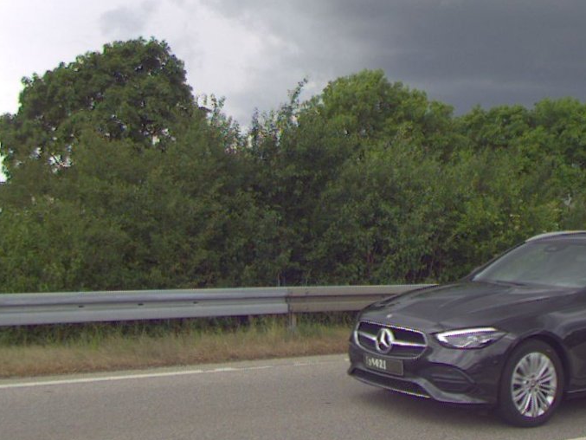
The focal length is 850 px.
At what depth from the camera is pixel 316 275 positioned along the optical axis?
12615mm

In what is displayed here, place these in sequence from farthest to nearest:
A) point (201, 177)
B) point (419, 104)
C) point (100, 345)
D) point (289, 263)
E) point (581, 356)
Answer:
point (419, 104)
point (289, 263)
point (201, 177)
point (100, 345)
point (581, 356)

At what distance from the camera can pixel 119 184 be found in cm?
1136

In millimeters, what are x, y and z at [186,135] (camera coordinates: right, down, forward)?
(-1536, -1166, 12311)

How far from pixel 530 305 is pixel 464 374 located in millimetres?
1358

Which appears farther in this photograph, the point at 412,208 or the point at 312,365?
the point at 412,208

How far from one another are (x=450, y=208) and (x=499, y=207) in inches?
49.2

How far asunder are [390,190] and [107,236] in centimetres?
535

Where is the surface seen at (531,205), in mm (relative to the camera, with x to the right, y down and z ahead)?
(4045, -238, 14358)

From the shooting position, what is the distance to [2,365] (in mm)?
8338

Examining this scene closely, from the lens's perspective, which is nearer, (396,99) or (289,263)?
(289,263)

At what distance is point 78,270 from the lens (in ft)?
37.3

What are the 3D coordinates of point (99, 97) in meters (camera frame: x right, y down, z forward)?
(-6.98, -4.23, 30.84)

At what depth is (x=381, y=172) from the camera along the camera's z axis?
47.0ft

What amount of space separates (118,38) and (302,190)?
76.9 feet

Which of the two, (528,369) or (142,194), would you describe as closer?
(528,369)

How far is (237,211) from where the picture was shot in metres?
12.2

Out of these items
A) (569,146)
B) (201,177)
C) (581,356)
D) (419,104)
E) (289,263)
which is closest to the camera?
(581,356)

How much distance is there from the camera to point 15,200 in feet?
43.0

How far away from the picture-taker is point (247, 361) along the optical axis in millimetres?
8952

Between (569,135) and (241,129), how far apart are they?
4138 cm

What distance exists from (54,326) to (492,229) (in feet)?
24.3

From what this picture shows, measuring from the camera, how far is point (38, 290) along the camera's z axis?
351 inches
